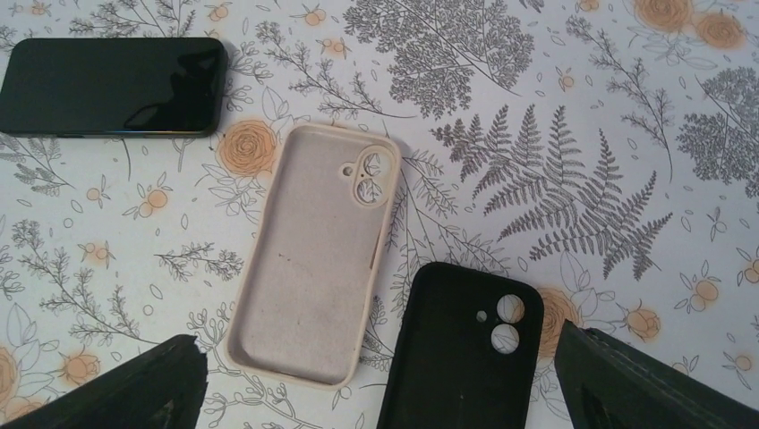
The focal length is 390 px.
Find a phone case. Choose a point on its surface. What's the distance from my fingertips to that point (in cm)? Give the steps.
Where the fingertips would meet: at (388, 354), depth ≈ 9.5 cm
Phone case: at (304, 298), depth ≈ 22.8 cm
Forward = object depth − fingertip depth = 22.8 − 9.5 = 13.3 cm
Right of the fingertips ≈ -4.7 cm
Down from the fingertips ≈ 1.4 cm
Distance = √(forward² + right² + down²) = √(13.3² + (-4.7)² + 1.4²) = 14.2 cm
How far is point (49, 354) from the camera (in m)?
0.224
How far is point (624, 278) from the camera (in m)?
0.230
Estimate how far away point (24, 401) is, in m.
0.219
